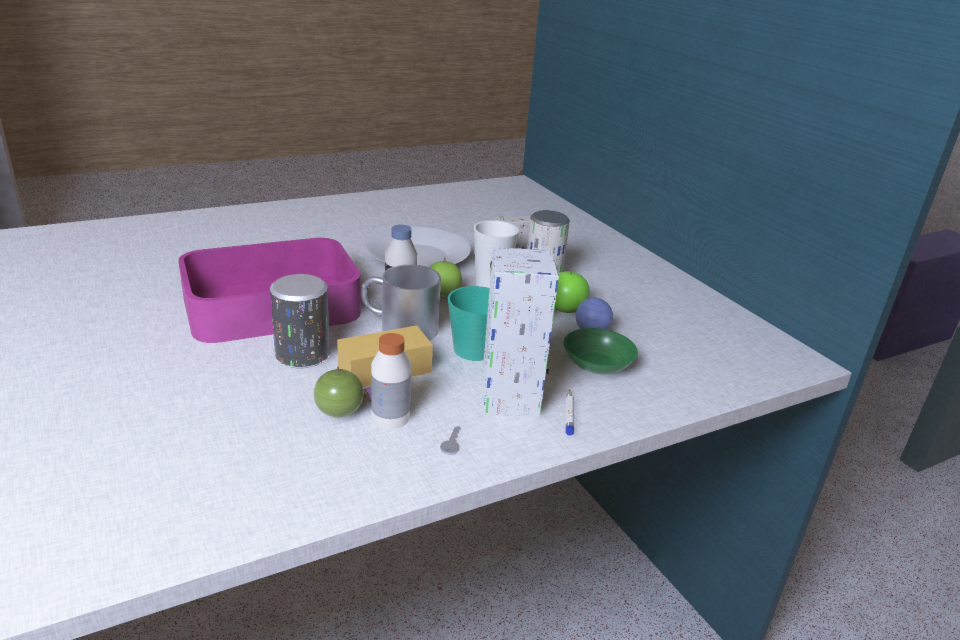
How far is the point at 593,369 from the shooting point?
40.02 inches

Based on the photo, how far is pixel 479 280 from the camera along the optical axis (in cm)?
122.2

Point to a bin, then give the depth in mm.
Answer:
(258, 276), 1207 mm

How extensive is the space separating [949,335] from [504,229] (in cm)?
214.8

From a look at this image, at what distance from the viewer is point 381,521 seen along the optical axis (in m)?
0.77

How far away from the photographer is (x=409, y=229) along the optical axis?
111.2 centimetres

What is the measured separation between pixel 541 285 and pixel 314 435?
0.32 meters

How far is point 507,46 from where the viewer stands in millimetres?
4264

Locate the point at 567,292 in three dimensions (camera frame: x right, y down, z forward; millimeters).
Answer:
(137, -43, 1159)

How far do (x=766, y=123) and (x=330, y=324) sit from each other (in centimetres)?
74.1

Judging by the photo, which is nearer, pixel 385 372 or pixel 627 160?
pixel 385 372

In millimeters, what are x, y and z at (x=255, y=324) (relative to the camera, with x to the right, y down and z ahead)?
(-321, 6, 1058)

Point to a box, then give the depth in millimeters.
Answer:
(518, 330), 883 millimeters

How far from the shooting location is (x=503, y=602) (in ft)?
4.94

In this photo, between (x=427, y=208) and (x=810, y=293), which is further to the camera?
(x=427, y=208)

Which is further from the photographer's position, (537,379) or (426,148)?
(426,148)

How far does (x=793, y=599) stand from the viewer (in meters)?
1.56

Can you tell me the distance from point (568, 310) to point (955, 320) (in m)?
2.08

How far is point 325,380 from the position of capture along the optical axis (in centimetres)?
89.2
